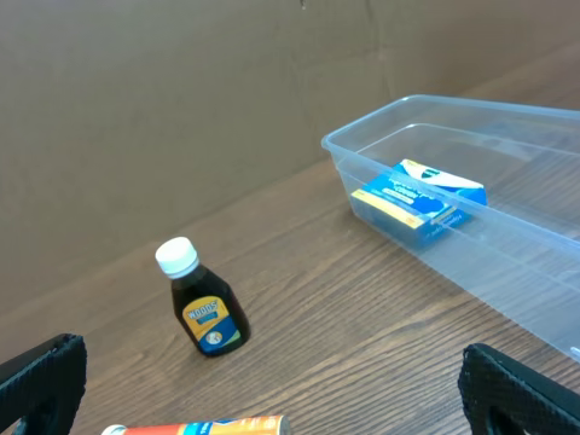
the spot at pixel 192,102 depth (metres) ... 0.546
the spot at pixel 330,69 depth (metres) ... 0.596
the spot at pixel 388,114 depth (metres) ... 0.440
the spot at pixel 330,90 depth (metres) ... 0.607
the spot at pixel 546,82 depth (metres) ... 0.598
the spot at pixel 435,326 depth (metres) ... 0.299
